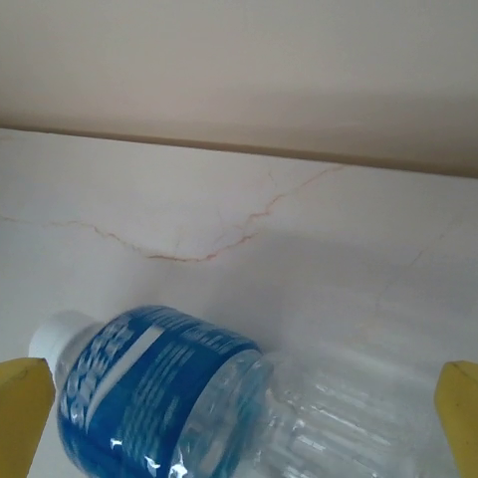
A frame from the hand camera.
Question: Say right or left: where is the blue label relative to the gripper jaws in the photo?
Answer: left

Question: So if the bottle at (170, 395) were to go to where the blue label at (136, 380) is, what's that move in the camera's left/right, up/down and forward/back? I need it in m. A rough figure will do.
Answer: left: 0.01 / up: 0.00 / forward: 0.01

